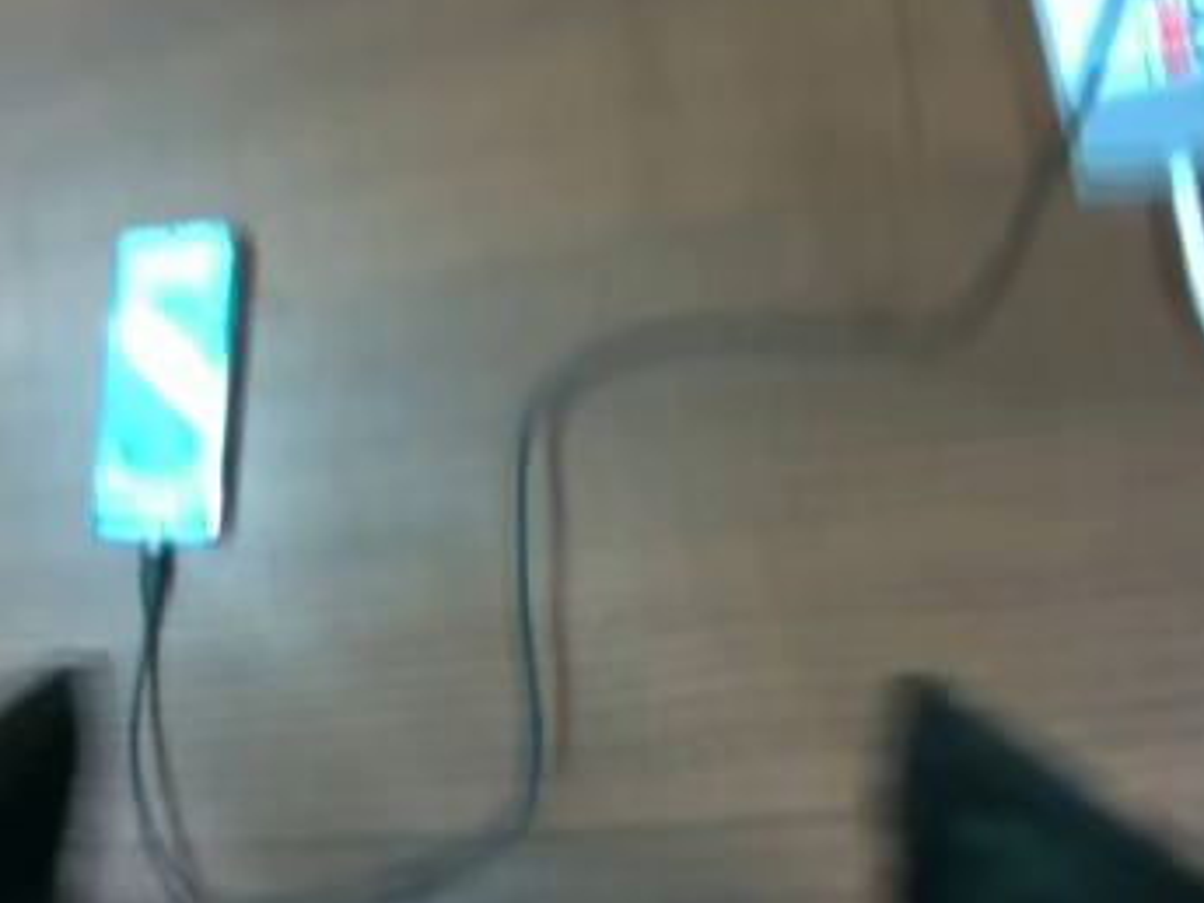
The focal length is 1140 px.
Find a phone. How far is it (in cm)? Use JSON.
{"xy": [162, 488], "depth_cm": 52.5}
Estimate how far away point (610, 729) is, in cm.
43.7
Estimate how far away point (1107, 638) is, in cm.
38.7
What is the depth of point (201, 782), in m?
0.491
